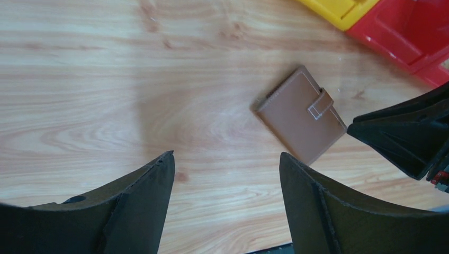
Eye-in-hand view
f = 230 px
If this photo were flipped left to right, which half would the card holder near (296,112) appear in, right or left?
left
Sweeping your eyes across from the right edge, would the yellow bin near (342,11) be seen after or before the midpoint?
before
